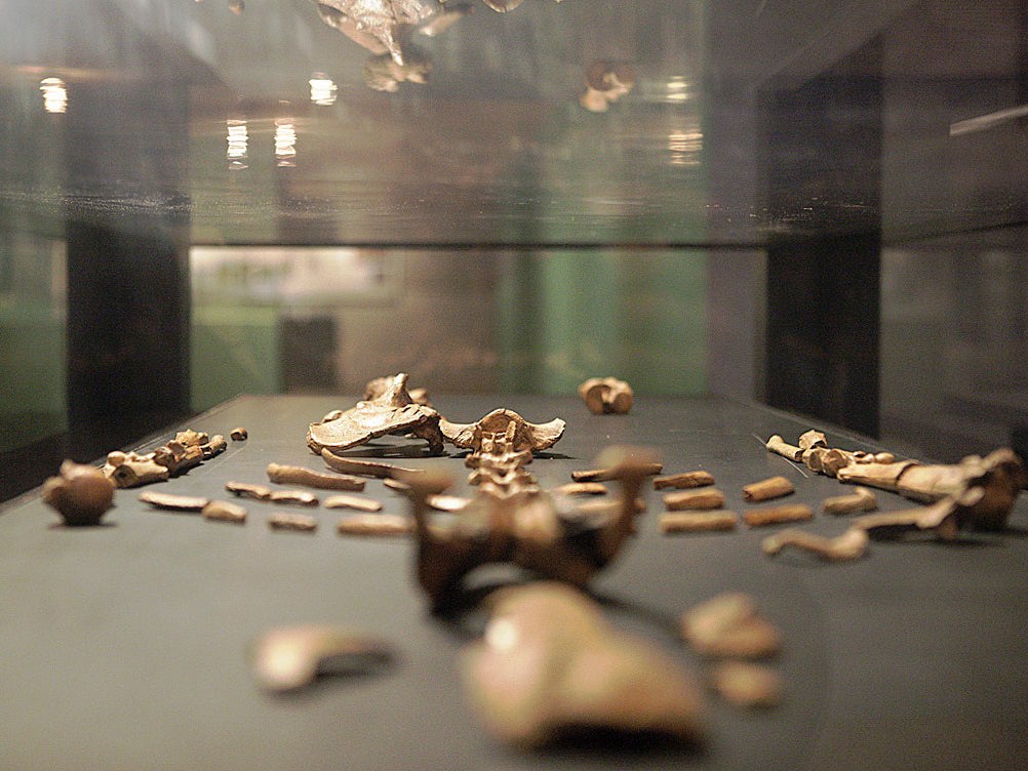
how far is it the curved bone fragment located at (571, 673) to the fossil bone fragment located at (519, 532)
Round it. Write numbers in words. eleven centimetres
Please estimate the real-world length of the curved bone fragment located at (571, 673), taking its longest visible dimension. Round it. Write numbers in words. eight centimetres
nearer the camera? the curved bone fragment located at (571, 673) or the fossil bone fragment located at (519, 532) the curved bone fragment
